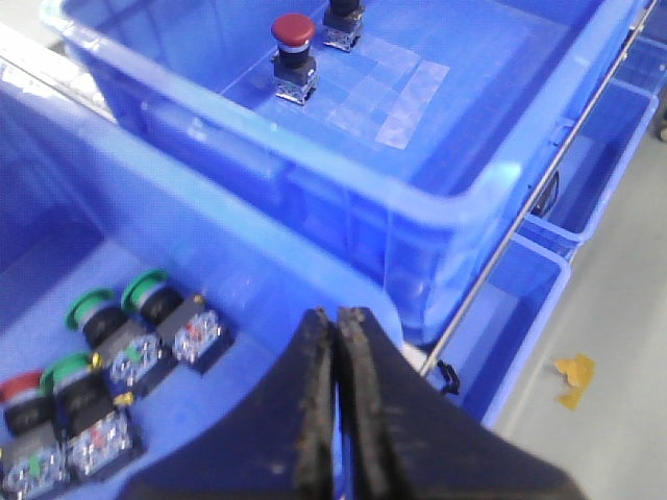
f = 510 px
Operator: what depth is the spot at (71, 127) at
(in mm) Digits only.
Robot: 280
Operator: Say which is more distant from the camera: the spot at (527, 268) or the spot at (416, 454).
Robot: spot at (527, 268)
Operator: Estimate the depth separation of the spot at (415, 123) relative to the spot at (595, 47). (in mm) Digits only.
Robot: 198
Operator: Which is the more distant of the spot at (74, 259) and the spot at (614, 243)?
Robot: spot at (614, 243)
